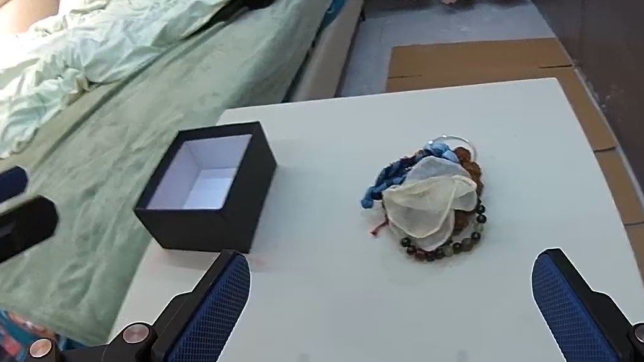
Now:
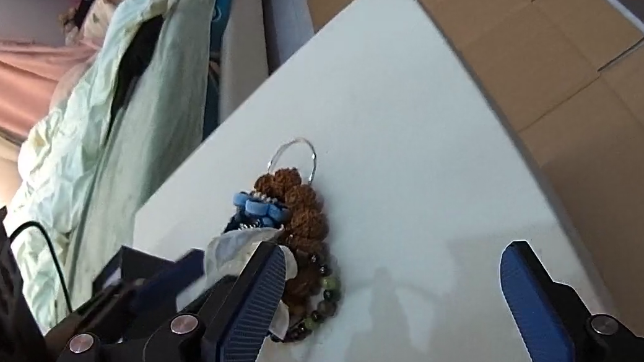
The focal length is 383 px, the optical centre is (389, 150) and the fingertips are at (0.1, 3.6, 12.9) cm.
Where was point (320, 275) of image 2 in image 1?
[477, 220]
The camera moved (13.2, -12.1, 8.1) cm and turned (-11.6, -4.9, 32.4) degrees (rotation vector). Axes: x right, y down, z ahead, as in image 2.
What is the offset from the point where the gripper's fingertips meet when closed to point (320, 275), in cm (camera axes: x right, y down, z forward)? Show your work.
Same point in image 1: (477, 220)
Lens distortion: small
With the camera's turn undone = (477, 220) rotated by (11.6, 4.9, -32.4) degrees = (513, 78)
Disparity in y = 78 - 275 = -197 px
Pixels from centre = 78 - 150 = -72 px
Depth = (focal length * move down - pixels from centre * move ahead) / disparity = (383 * (-12.1) - (-72) * 8.1) / (-197) = (-4634.3 - (-583.2)) / (-197) = -4051.1 / (-197) = 20.6 cm
Right of the camera: about -3.9 cm
Down from the camera: about 7.1 cm
Offset = (right, down, depth) - fingertips = (-3.9, 7.1, 20.6) - (0.1, 3.6, 12.9) = (-4.0, 3.5, 7.7) cm
Is that point where the fingertips would close? no
